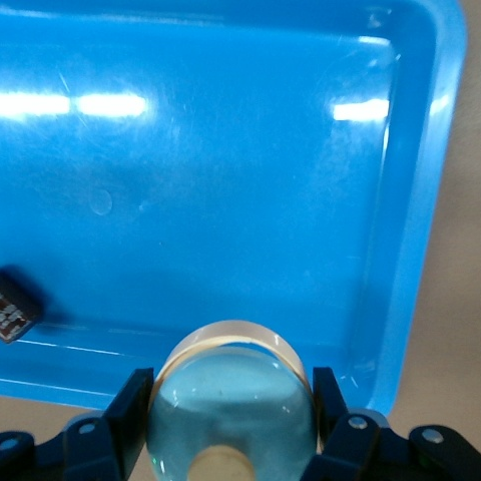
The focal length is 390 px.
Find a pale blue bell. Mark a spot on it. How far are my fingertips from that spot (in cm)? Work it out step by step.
Where the fingertips would meet: pixel (232, 383), depth ≈ 16.4 cm
Pale blue bell: pixel (233, 392), depth ≈ 11.8 cm
Forward = object depth - fingertip depth = 11.8 - 16.4 = -4.6 cm
Right of the fingertips ≈ 0.4 cm
Down from the fingertips ≈ -1.4 cm
Distance = sqrt(forward^2 + right^2 + down^2) = sqrt((-4.6)^2 + 0.4^2 + (-1.4)^2) = 4.8 cm
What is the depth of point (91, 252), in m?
0.258
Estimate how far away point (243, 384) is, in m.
0.119
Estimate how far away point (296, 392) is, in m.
0.125
